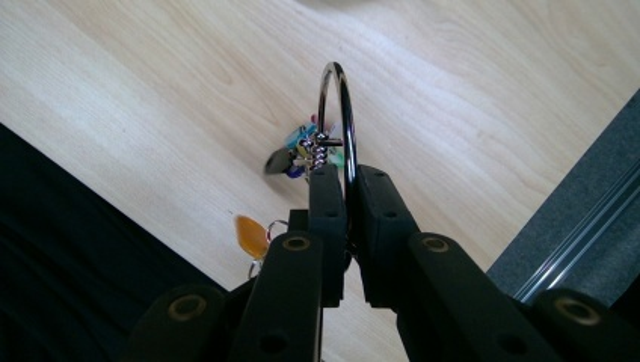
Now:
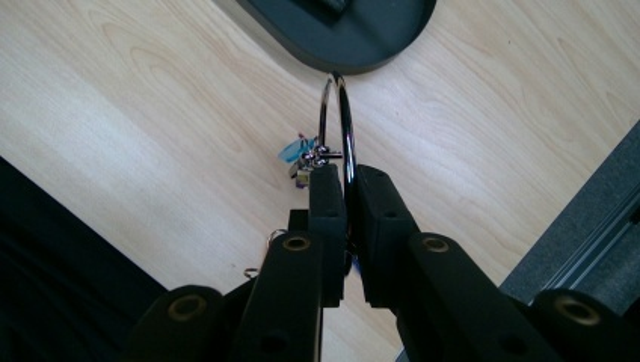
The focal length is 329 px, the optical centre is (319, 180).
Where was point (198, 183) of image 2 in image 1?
[187, 121]
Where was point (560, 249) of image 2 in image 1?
[571, 213]
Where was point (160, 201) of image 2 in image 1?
[146, 142]
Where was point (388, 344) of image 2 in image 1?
hidden
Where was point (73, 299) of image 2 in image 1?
[58, 253]
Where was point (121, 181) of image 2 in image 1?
[101, 121]
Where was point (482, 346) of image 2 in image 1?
on the gripper
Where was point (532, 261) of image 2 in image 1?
[542, 226]
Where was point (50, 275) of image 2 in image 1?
[31, 227]
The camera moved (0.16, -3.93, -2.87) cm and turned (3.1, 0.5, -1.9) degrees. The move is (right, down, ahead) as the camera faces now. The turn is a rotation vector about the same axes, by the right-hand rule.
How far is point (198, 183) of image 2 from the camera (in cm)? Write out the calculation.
Match in image 1: (187, 121)
Lens distortion: small
Corrected for the turn = (187, 121) rotated by (-3.1, -0.5, 1.9) degrees = (187, 135)
Shift in y = 135 - 183 = -48 px
Pixels from centre = 135 - 180 = -45 px
Depth = (focal length × move down - pixels from centre × move ahead) / shift = (329 × (-3.93) - (-45) × (-2.87)) / (-48) = (-1292.97 - 129.15) / (-48) = -1422.12 / (-48) = 29.6 cm
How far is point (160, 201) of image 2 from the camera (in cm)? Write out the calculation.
Match in image 1: (146, 142)
Lens distortion: small
Corrected for the turn = (146, 142) rotated by (-3.1, -0.5, 1.9) degrees = (144, 154)
Shift in y = 154 - 201 = -47 px
Pixels from centre = 154 - 180 = -26 px
Depth = (focal length × move down - pixels from centre × move ahead) / shift = (329 × (-3.93) - (-26) × (-2.87)) / (-47) = (-1292.97 - 74.62) / (-47) = -1367.59 / (-47) = 29.1 cm
